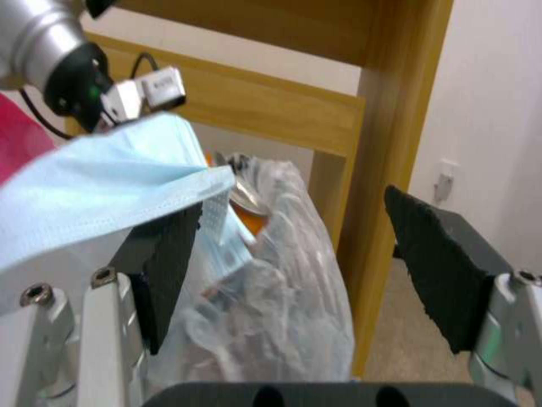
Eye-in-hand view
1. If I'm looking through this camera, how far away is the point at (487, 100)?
111.6 centimetres
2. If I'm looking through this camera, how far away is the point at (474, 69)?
109.1 centimetres
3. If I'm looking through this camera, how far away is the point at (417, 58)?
53.6 centimetres
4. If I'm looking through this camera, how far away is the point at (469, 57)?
108.3 centimetres
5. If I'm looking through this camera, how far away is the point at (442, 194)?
122.6 centimetres
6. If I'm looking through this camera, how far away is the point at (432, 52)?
51.1 centimetres
